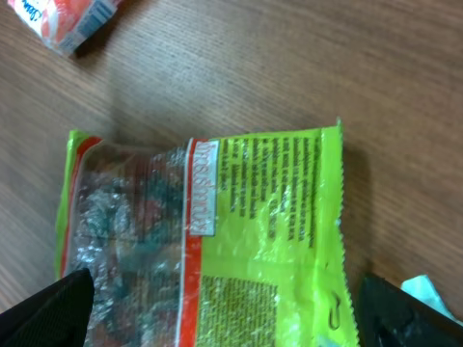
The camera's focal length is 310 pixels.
[INFO] the green packet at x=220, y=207 axial distance ahead of gripper: 52 mm.
[INFO] the green packet L-R distance from jaws: Left 2 mm.
